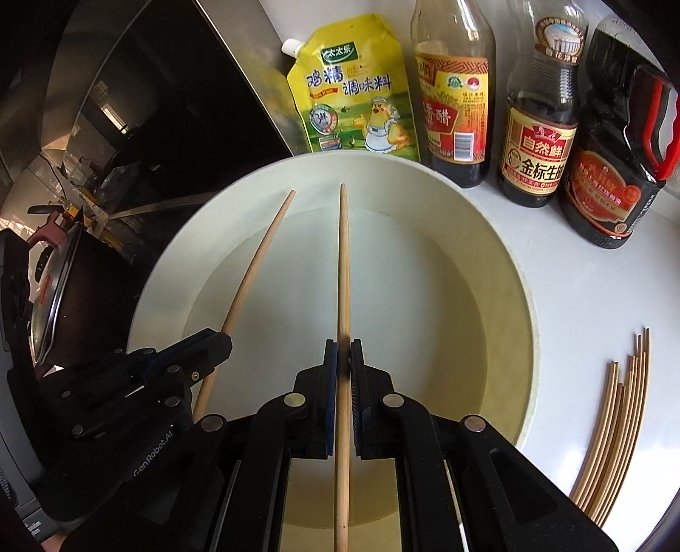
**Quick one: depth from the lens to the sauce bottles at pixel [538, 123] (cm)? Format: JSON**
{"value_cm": 12}

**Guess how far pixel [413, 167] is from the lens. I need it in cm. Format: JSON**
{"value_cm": 15}

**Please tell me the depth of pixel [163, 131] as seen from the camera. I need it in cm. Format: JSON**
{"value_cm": 24}

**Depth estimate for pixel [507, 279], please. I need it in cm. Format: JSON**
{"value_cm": 11}

